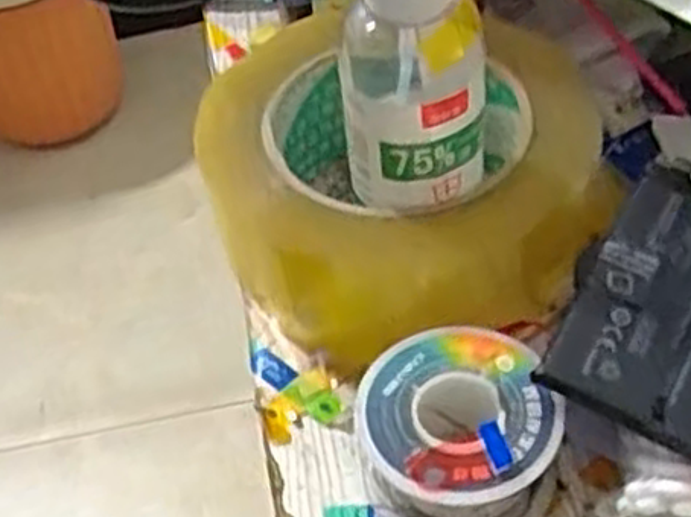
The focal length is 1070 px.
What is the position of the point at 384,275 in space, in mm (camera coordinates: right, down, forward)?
(12, 5, 316)

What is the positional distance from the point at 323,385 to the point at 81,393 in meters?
0.985

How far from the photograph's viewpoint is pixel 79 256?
1416 mm

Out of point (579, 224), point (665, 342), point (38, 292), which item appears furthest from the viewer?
point (38, 292)

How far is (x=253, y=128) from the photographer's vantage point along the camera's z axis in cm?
34.5

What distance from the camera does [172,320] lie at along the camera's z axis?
133.1 cm

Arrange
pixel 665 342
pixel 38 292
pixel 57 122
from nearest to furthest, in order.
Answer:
pixel 665 342
pixel 38 292
pixel 57 122

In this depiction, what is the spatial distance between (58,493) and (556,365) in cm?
100.7

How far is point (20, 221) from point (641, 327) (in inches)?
50.88

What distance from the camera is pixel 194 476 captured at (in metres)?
1.203

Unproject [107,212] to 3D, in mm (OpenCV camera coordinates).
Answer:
(-323, -63, 1458)

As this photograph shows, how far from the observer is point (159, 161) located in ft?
5.073

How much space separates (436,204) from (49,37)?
1.194 m

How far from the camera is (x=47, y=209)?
4.855ft

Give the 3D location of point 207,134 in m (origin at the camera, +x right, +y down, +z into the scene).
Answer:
(-0.046, -0.041, 0.357)

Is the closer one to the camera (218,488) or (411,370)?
(411,370)

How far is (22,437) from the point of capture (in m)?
1.204

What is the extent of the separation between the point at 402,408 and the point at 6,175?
1365 millimetres

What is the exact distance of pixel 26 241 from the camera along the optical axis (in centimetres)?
143.4

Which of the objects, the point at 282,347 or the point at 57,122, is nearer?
the point at 282,347

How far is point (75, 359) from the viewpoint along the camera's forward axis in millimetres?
1298

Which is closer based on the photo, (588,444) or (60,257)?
(588,444)

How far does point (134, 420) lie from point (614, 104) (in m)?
0.925
